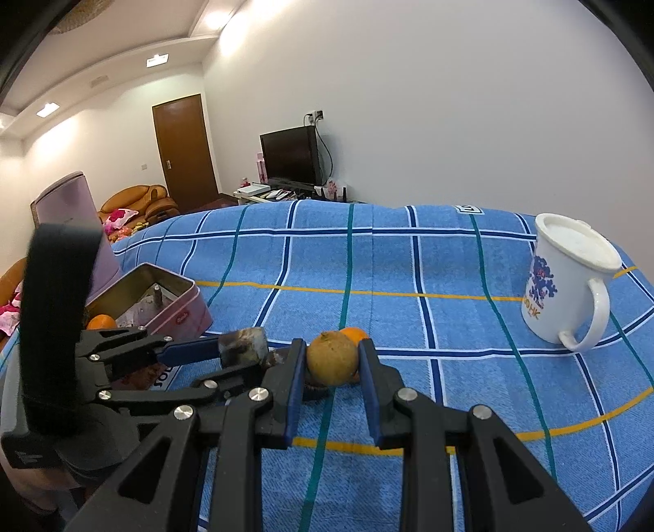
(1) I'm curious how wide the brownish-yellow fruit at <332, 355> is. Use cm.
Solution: About 2.3 cm.
